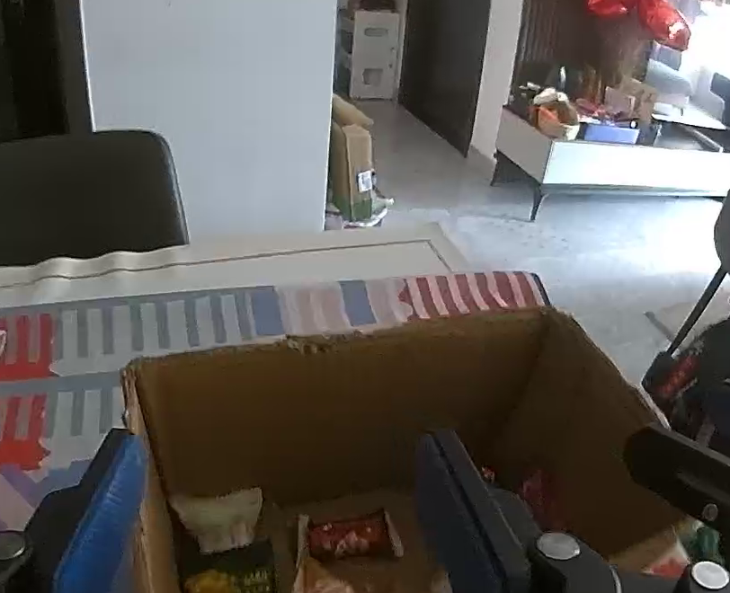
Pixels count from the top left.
Q1. Which is nearer to us in this shot, the point at pixel <333, 348> or the red packet at pixel <347, 537>?
A1. The point at pixel <333, 348>

Q2. Next, the distance between the point at pixel <333, 348> and the red packet at pixel <347, 537>. Report lengths in cm. Roughly is fine.
A2. 13 cm

Q3. How far away from the viewer does point <351, 44> sit (cm)? Roughly is fine.
A3. 328 cm

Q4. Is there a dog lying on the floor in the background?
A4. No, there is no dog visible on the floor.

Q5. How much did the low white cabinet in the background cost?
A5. The price of the cabinet cannot be determined from the photo.

Q6. Is point <396, 119> farther from the camera than point <485, 172>, or is it the other way around?
A6. Point <396, 119>

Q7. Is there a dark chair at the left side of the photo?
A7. Yes, there is.

